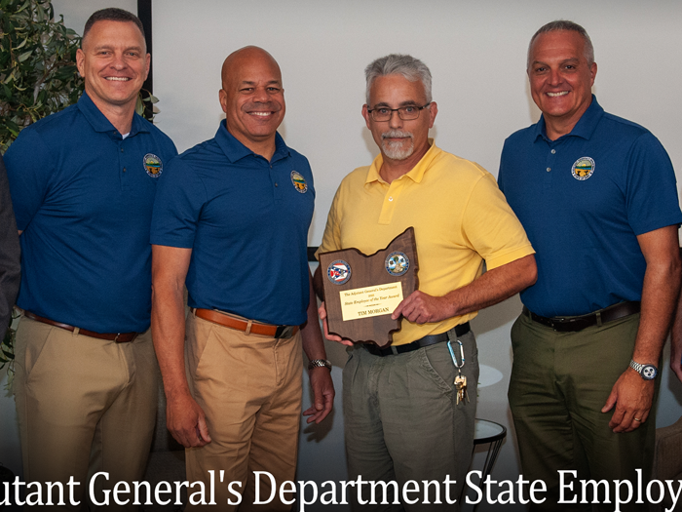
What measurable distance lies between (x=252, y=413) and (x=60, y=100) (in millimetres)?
1691

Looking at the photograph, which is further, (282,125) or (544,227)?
(282,125)

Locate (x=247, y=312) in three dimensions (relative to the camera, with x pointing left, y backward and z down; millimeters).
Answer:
(310, -2440, 188)

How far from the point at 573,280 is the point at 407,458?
2.60 feet

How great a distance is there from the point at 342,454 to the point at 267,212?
1.77 metres

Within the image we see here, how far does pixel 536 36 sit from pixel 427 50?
1047 millimetres

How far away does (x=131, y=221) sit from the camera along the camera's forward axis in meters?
2.47

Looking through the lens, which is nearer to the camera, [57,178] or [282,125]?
[57,178]

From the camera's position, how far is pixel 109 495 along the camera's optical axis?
2.54m

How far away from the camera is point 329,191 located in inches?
146

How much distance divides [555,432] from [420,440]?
569 millimetres

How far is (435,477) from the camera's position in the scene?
7.62ft

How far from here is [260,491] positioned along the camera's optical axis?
259cm

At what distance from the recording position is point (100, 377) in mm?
2427

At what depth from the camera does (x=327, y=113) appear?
3651 mm

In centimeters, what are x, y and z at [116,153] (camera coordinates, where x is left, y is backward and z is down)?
(77, -251, -35)

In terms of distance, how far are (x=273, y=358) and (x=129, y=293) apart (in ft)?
1.75

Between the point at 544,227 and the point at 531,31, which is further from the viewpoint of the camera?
the point at 531,31

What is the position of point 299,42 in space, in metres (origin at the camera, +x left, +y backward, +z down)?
(0.20, -3.62, -1.05)

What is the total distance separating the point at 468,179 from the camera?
2.41 metres

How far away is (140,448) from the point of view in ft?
8.52
